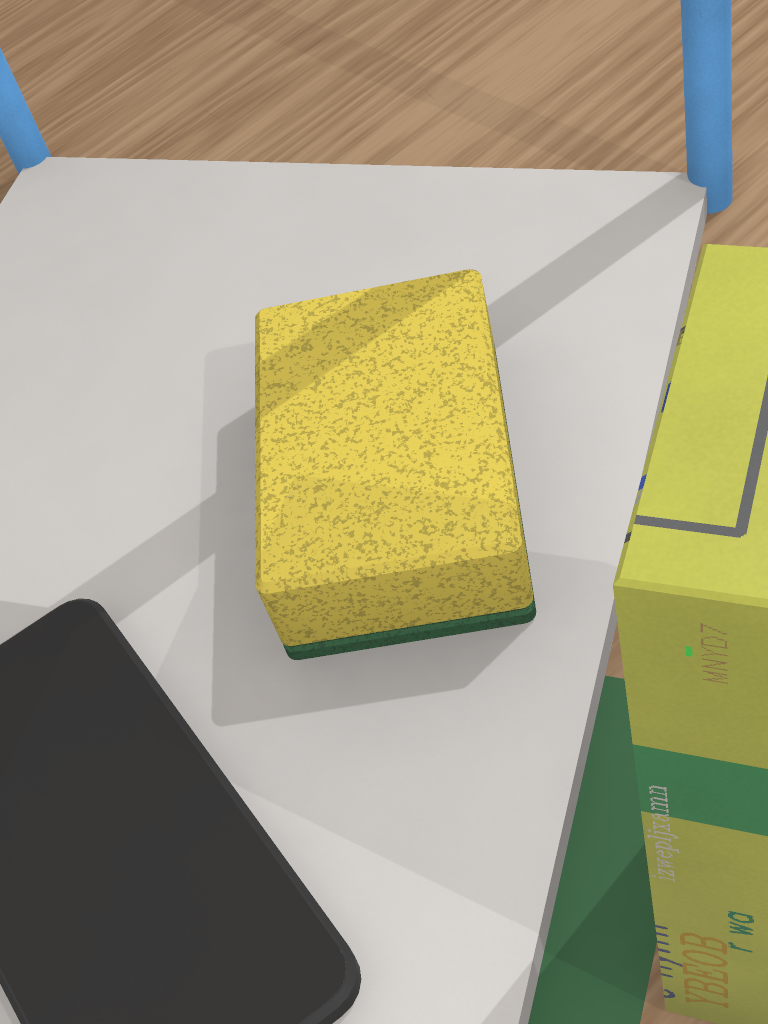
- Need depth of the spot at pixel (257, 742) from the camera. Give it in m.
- around 0.359 m
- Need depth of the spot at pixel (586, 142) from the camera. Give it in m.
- around 0.498 m
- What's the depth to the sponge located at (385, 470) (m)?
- around 0.361 m
